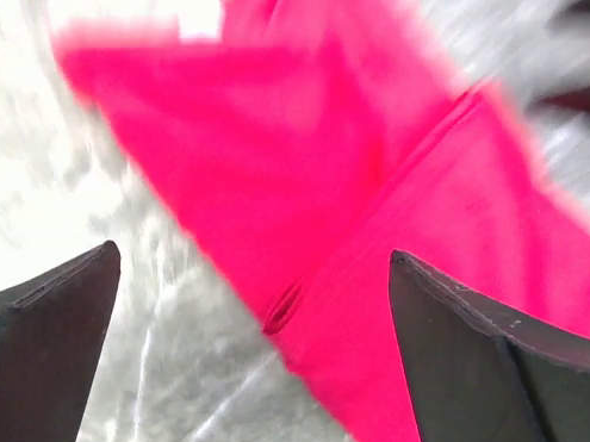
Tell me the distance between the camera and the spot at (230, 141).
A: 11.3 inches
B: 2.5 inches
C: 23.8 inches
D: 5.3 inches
A
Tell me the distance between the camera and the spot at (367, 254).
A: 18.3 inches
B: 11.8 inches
B
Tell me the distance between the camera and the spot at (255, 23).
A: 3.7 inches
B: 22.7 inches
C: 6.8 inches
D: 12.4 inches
D
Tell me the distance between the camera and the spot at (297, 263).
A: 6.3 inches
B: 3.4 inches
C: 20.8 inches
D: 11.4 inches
D
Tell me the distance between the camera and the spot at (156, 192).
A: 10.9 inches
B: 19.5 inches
A
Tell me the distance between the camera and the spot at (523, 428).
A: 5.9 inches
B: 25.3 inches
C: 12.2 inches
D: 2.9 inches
D
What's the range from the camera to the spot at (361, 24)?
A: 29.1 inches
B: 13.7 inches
B
